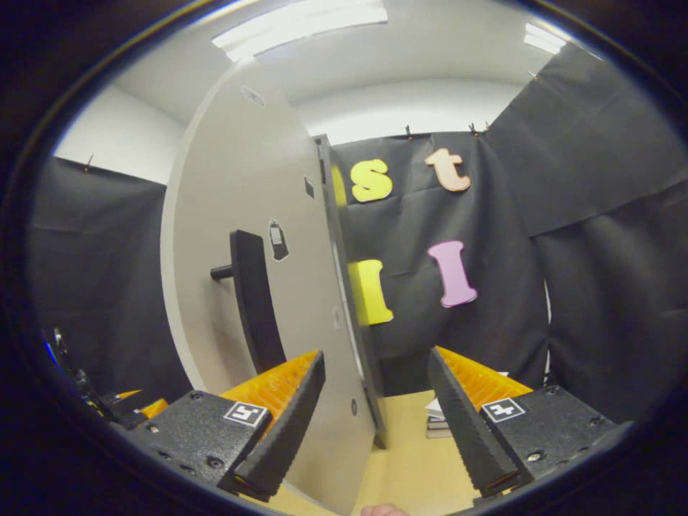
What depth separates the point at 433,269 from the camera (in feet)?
2.726

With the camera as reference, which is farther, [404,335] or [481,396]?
[404,335]

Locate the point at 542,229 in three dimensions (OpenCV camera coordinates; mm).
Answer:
(773, -135, 649)

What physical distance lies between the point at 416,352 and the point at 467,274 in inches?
15.85

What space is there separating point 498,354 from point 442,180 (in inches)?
34.79

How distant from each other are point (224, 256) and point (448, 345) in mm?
875

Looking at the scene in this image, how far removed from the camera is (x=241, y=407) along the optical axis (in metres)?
0.069

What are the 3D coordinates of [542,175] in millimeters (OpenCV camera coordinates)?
(752, -376, 590)

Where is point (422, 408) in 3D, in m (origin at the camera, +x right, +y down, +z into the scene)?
(0.258, 0.599, 0.612)

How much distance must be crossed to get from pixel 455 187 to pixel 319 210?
72.7cm

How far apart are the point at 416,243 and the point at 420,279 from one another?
16.4 cm

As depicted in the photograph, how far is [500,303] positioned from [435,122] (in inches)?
41.83

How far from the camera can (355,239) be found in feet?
3.028

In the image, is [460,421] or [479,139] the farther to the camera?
[479,139]

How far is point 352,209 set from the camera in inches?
36.85

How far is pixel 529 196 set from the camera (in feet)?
2.253

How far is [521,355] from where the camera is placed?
67.8 cm

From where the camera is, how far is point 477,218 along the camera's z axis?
806 millimetres

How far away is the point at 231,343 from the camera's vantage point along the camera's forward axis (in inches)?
5.89

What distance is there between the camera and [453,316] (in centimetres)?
78.4
